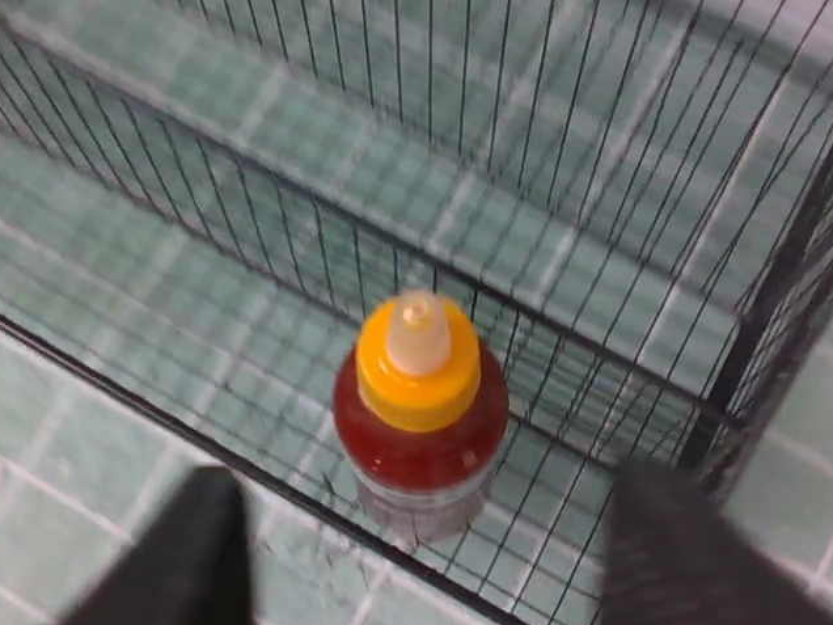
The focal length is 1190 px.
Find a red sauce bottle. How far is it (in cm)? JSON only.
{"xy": [422, 385], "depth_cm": 30.8}
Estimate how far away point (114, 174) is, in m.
0.490
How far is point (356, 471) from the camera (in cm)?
35.4
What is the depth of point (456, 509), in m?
0.373
